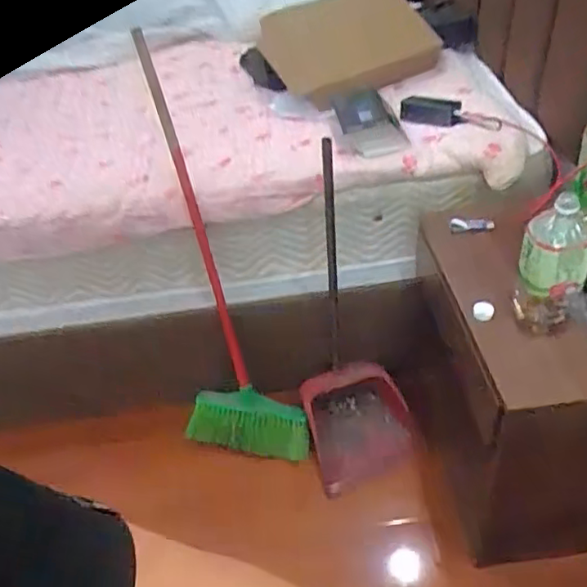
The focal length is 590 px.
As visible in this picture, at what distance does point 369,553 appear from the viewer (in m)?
1.231

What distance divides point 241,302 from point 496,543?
2.412ft

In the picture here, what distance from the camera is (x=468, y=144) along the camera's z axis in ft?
3.904

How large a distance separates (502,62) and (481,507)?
1065mm

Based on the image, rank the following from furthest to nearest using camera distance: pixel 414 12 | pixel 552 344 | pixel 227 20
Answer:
pixel 227 20 → pixel 414 12 → pixel 552 344

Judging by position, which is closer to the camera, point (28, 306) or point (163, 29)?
point (28, 306)

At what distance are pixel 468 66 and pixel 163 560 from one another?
137.9 centimetres

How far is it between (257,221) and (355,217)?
8.53 inches

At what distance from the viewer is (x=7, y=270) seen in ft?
4.101

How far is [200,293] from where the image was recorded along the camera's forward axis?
1300mm

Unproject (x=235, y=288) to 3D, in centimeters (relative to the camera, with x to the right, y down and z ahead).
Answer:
(-13.5, -1.2, 136.5)

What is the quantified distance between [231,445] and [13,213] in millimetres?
687

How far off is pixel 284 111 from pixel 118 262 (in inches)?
20.88

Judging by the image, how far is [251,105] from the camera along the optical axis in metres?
1.494

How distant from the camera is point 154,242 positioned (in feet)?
4.143

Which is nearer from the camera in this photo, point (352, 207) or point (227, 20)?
point (352, 207)

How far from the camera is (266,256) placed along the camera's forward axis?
1.325m

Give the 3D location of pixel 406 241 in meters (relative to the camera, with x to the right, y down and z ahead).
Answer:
(0.251, -0.115, 1.307)

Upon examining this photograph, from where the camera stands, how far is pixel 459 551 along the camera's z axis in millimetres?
1181

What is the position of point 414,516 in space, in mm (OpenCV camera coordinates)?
(252, 462, 1224)

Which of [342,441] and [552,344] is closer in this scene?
[552,344]

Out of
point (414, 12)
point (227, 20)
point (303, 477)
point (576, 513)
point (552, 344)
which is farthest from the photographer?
point (227, 20)

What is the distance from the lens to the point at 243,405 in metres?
1.354
